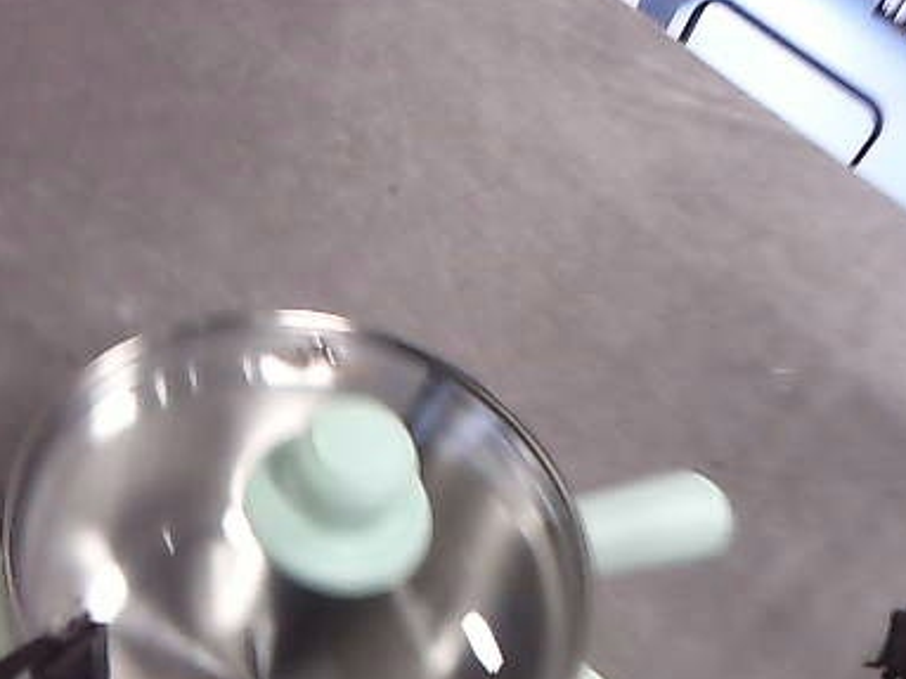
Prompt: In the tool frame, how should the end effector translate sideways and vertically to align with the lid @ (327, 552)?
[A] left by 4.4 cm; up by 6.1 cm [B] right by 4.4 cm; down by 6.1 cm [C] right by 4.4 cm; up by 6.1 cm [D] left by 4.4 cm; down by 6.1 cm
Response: [D]

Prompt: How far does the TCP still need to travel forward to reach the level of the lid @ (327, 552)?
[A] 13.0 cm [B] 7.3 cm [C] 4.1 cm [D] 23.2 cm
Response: [A]

